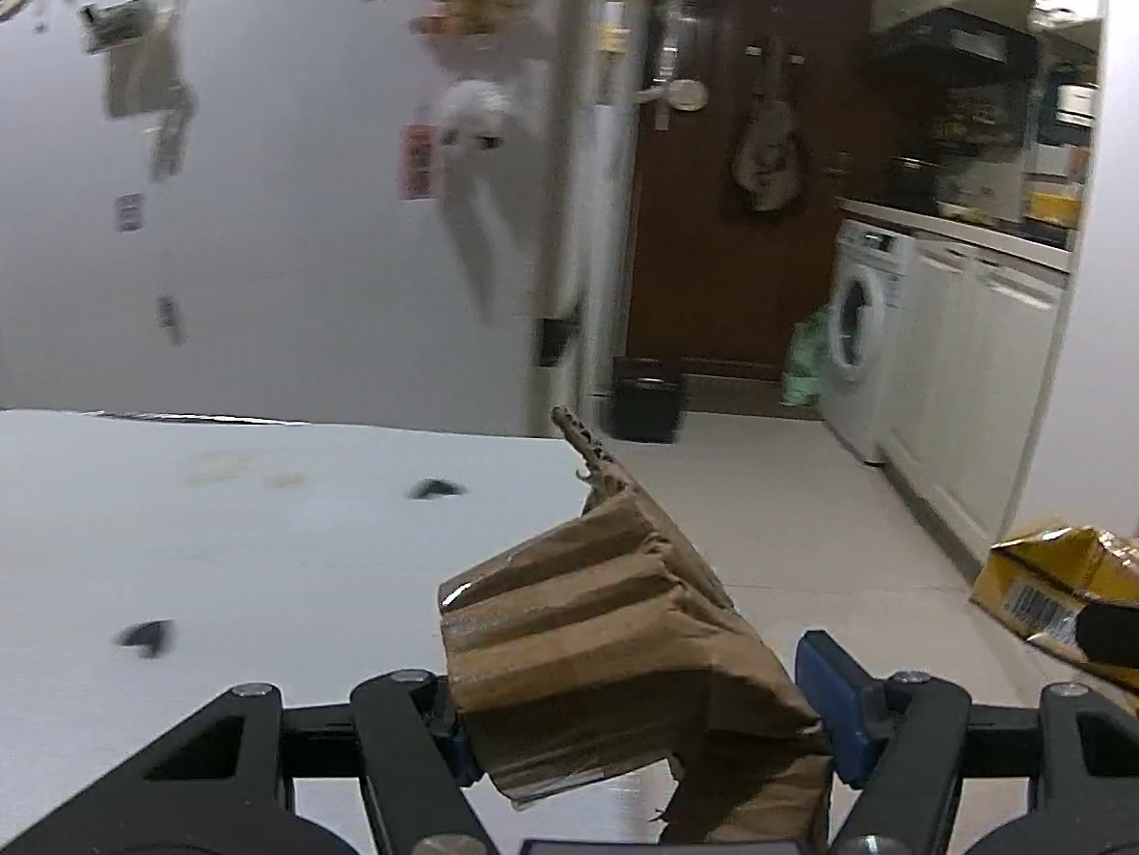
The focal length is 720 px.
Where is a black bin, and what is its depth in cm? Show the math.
Location: (650, 388)
Opposite edges: (612, 396), (682, 406)
Span in pixels = sqrt((682 - 612)^2 + (406 - 396)^2) = 71 px
Real span ≈ 24.6 cm
Distance from the camera = focal length * real span / span in pixels = 720 * 24.6 / 71 = 249.5 cm
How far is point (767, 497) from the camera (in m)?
2.22
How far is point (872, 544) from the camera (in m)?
2.00
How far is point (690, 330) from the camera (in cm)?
308.2
